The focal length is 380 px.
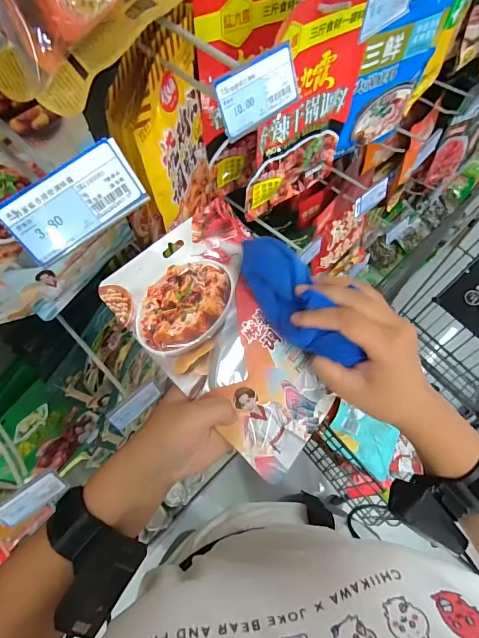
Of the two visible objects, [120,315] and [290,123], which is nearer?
[120,315]

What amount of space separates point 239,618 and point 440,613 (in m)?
0.102

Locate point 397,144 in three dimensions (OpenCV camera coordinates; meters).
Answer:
(0.402, -0.444, 0.955)

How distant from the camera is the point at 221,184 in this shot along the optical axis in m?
0.594

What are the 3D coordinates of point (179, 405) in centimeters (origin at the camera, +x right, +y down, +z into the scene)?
(-4.6, 6.7, 28.9)

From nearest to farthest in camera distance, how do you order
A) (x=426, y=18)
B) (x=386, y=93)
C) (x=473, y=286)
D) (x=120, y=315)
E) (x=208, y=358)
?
(x=120, y=315) → (x=208, y=358) → (x=426, y=18) → (x=386, y=93) → (x=473, y=286)

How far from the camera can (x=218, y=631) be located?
195 millimetres

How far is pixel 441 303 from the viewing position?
101.4cm

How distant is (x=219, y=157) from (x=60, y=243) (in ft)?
1.228

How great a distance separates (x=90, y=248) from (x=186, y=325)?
199 millimetres

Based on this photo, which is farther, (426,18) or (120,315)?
(426,18)

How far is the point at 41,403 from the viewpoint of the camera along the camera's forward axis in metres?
0.599

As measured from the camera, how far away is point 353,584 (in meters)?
0.206

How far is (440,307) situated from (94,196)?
1011 millimetres

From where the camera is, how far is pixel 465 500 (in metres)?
0.305

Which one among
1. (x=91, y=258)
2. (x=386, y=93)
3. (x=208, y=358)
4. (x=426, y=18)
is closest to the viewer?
(x=208, y=358)

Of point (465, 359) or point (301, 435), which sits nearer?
point (301, 435)

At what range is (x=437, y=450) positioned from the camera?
0.307 meters

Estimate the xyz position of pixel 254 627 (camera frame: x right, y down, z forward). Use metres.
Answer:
(0.008, 0.161, 0.197)

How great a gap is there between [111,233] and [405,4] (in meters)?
0.372

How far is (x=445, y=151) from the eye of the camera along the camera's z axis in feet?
3.511

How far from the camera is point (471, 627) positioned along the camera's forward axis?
0.180 metres

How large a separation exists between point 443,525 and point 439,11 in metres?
0.625
